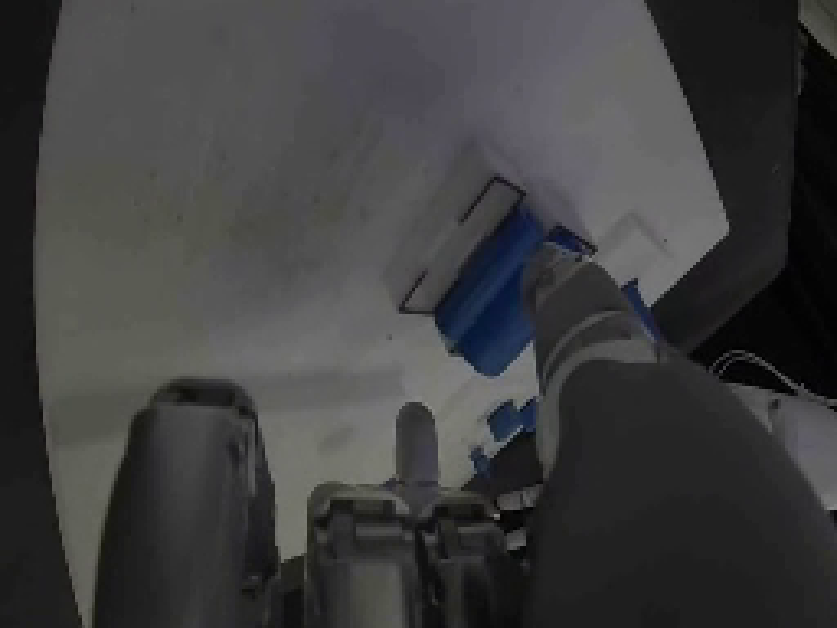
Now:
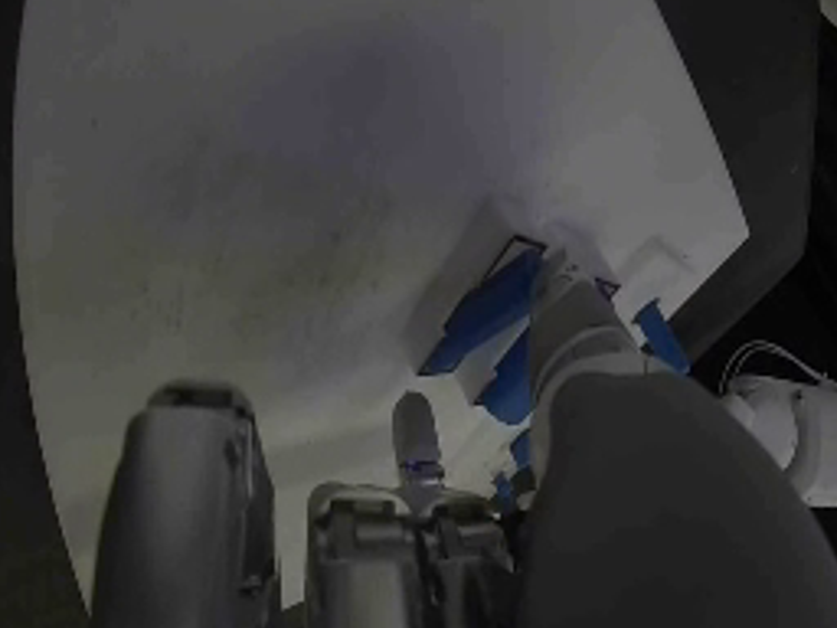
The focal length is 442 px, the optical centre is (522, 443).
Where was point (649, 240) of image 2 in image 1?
[627, 215]
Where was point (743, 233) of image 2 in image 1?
[723, 228]
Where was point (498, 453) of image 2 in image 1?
[479, 421]
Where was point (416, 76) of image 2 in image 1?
[417, 15]
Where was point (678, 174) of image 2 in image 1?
[657, 152]
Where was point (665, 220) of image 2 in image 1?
[644, 198]
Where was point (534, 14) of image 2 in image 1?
out of view
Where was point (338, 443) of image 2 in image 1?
[317, 378]
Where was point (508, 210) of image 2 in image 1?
[491, 156]
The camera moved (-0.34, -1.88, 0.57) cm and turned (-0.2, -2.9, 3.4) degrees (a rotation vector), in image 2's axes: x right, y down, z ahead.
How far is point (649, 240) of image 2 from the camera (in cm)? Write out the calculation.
Match in image 1: (627, 215)
Lens distortion: too large to triangulate
Estimated depth ~ 21.4 cm
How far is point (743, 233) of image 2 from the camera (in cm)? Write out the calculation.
Match in image 1: (723, 228)
Lens distortion: too large to triangulate
Estimated depth ~ 29.7 cm
